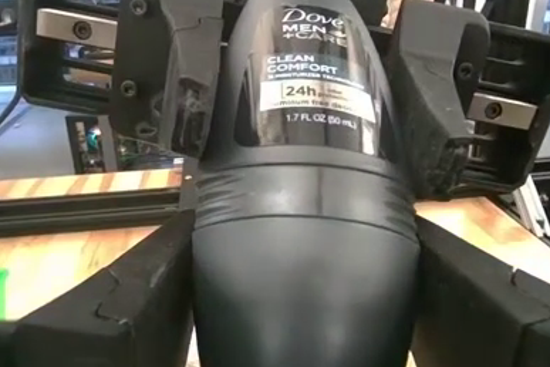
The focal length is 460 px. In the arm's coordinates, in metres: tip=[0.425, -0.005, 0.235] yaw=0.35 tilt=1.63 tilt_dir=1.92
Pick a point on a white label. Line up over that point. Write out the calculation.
White label: pixel (333, 98)
Going straight down, the gripper lands at: (301, 229)
Offset right in the image ≈ 0.006 m
Offset up in the image ≈ -0.009 m (as if seen from straight overhead; perspective puts the point's pixel above the landing spot)
Image right, in the arm's axes = (cos(yaw), sin(yaw)) = (cos(0.35), sin(0.35)) = (0.939, 0.343)
Image up, in the arm's axes = (-sin(yaw), cos(yaw)) = (-0.343, 0.939)
Move = offset right × image right + offset up × image up = 0.006 × (0.939, 0.343) + (-0.009) × (-0.343, 0.939) = (0.009, -0.006) m
Goal = tip + move = (0.425, -0.005) + (0.009, -0.006) = (0.434, -0.011) m
Length of the move = √(0.009² + (-0.006)²) = 0.011 m
Lined up before moving (within 0.02 m)? 0.011 < 0.02, so yes
